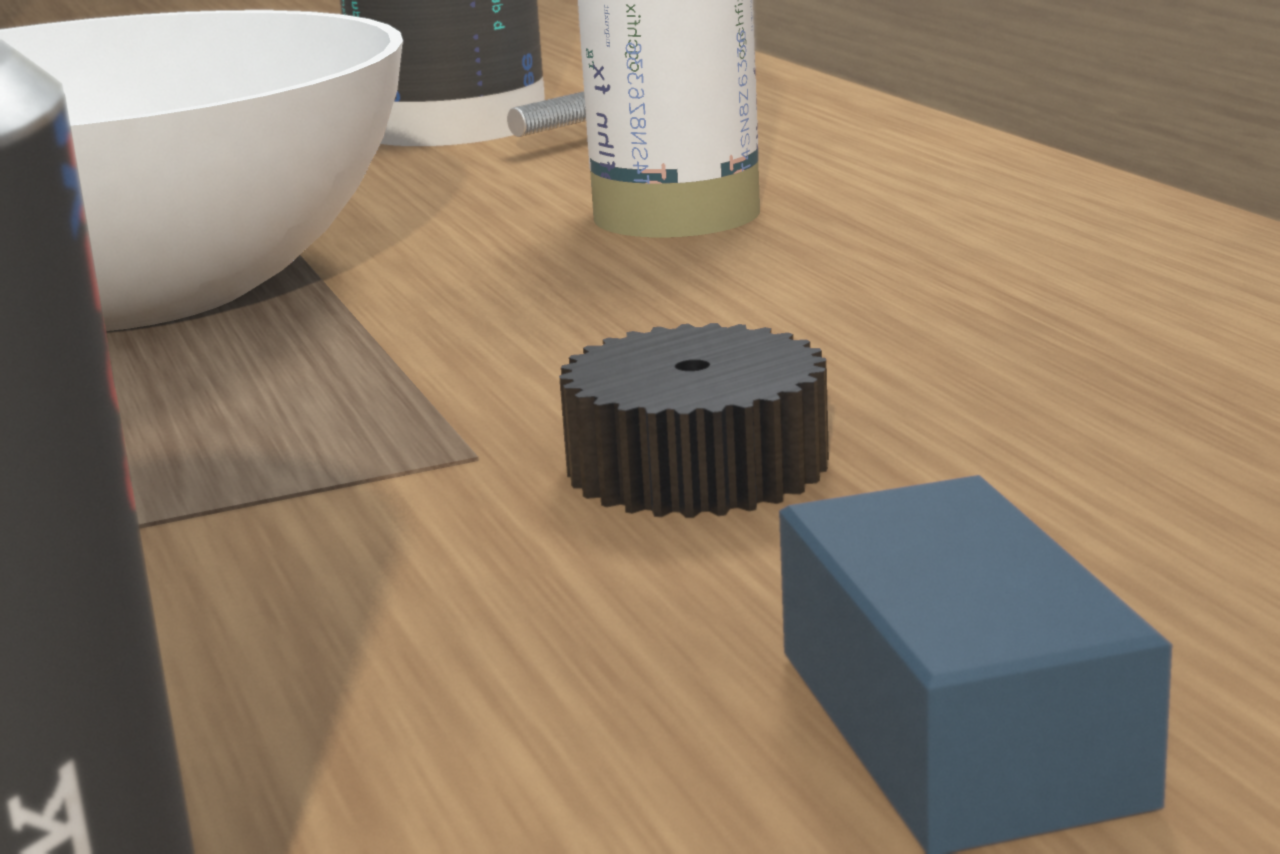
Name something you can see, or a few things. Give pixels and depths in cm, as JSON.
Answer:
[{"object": "block", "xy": [974, 664], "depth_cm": 22.9}]

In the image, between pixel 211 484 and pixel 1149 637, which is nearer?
pixel 1149 637

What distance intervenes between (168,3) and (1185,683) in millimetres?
830

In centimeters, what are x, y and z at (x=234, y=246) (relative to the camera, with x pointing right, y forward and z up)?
(-9.4, 43.7, 4.2)

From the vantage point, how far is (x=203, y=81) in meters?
0.54

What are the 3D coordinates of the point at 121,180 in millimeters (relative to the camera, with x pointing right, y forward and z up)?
(-112, 407, 53)

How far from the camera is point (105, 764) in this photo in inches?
7.17

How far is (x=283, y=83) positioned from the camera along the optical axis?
1.740ft

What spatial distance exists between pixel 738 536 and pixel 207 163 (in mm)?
161

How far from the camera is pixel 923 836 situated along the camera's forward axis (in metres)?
0.23

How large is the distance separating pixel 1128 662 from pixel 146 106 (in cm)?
38.8

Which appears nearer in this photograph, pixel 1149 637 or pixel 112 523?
pixel 112 523

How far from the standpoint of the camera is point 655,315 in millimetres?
447

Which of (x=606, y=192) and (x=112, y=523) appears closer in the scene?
(x=112, y=523)

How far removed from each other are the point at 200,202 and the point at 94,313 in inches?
9.65

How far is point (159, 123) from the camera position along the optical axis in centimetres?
40.4

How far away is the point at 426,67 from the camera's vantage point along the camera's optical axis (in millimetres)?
623

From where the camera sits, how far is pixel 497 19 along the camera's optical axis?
2.052ft
